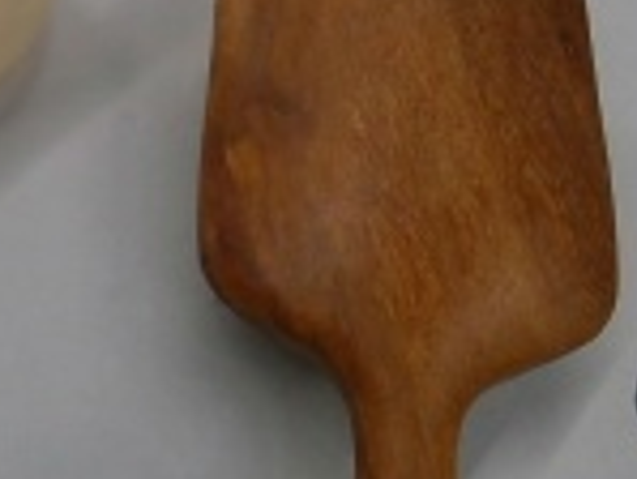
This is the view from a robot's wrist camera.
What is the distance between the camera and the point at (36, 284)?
21.0cm from the camera.
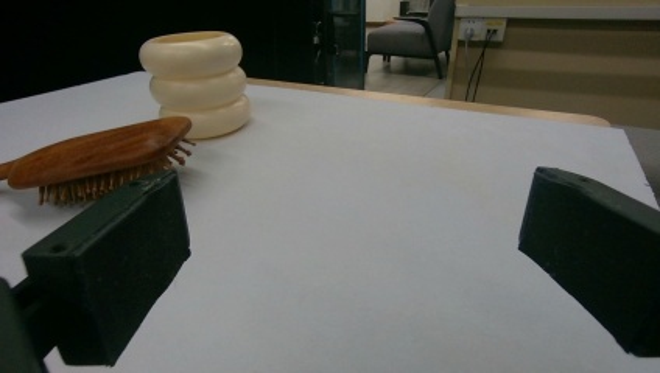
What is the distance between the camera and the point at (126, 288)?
6.5cm from the camera.
